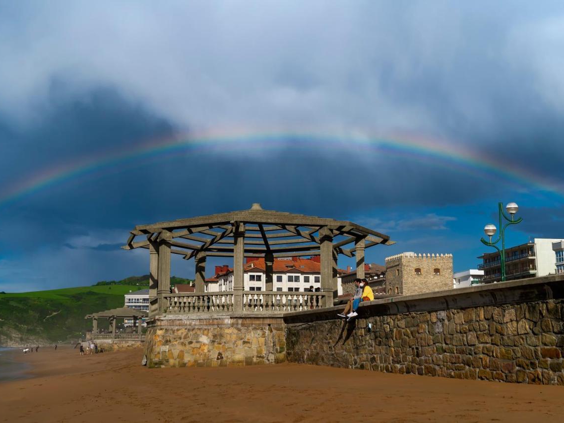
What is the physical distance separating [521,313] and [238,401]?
4582 mm

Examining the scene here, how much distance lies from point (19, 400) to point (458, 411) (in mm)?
9287

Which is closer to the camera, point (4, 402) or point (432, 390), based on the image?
point (432, 390)

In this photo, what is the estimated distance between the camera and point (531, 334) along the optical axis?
8.00 metres

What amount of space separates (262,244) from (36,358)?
1697 inches

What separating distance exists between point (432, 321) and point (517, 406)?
3625mm

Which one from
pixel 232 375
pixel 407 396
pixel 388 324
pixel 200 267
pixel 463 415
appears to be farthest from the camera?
pixel 200 267

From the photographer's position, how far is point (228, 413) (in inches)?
316

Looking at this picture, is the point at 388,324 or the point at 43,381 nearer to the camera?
the point at 388,324

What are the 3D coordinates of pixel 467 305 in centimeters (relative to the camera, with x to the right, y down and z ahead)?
(307, 157, 934)

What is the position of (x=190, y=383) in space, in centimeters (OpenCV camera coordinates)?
(-203, 383, 1258)

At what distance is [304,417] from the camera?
723 cm

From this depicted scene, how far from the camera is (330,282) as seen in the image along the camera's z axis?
18.1 metres

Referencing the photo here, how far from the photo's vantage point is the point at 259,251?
23.6 m

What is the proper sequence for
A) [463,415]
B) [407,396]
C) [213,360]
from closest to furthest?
[463,415]
[407,396]
[213,360]

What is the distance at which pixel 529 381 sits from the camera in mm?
7934

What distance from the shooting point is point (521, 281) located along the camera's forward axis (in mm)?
8072

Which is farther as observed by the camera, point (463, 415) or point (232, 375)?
point (232, 375)

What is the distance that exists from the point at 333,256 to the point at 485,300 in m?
13.4

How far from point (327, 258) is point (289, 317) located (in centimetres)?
247

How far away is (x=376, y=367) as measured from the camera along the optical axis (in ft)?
38.6

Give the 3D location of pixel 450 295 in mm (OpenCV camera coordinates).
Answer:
(2879, 1438, 9633)

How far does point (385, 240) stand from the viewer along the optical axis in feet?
68.4
